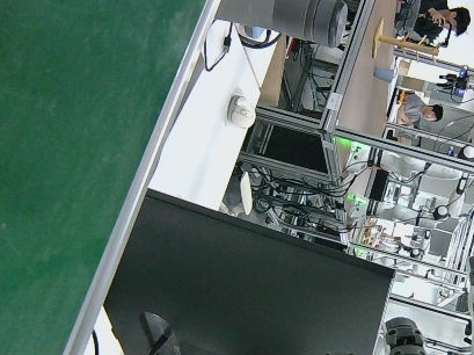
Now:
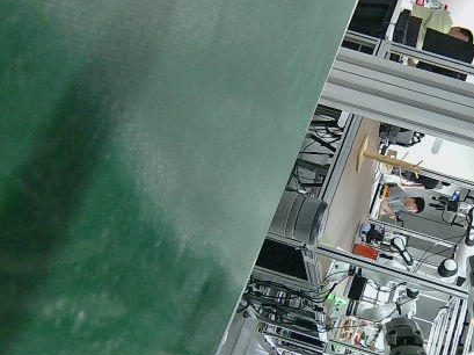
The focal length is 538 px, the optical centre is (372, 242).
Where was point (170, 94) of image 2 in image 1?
out of view
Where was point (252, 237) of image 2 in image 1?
out of view
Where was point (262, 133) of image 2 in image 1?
out of view
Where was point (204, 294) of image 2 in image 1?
out of view
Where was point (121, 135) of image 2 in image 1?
out of view
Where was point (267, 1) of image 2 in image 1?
out of view
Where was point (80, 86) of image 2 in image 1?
out of view
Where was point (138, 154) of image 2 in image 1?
out of view
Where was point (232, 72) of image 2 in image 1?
out of view
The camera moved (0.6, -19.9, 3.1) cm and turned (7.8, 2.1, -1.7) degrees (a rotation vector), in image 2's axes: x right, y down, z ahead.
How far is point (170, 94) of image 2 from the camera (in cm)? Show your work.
Same point in image 1: out of view, so can't triangulate
Depth ≈ 14.9 cm
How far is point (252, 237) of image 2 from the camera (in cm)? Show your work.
Same point in image 1: out of view, so can't triangulate
Depth ≈ 27.8 cm
